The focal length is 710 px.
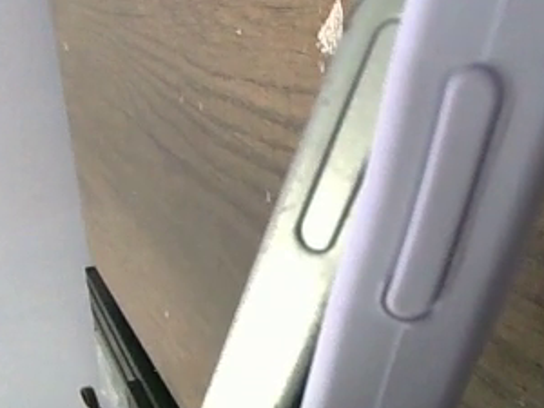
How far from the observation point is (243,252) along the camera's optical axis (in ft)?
0.941

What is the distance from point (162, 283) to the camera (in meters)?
0.432

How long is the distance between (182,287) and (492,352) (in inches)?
10.32

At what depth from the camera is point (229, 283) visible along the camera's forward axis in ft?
1.025

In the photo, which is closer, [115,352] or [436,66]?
[436,66]

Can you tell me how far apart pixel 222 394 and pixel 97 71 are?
0.455 m

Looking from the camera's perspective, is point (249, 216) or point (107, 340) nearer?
point (249, 216)

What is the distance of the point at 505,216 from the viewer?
0.048 meters

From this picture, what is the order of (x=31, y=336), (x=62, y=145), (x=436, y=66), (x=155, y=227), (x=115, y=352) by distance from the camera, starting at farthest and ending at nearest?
(x=31, y=336) → (x=62, y=145) → (x=115, y=352) → (x=155, y=227) → (x=436, y=66)

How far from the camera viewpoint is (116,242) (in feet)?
1.801

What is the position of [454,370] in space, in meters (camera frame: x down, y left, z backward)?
(0.013, -0.014, -0.054)

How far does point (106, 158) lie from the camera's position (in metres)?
0.522

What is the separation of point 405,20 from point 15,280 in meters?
0.753

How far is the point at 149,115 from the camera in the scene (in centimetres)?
38.5

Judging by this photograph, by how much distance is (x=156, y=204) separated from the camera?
407 mm

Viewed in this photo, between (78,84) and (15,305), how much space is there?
291 mm

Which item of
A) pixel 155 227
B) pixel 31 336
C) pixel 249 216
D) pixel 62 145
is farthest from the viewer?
pixel 31 336

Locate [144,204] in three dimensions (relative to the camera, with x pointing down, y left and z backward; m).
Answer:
(0.000, 0.075, -0.436)

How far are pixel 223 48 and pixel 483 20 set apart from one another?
22.5 cm

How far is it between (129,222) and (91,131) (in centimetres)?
10.2

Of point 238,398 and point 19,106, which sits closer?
point 238,398

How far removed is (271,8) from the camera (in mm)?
219

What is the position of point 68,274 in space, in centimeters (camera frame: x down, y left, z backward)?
(7.5, 21.1, -76.7)
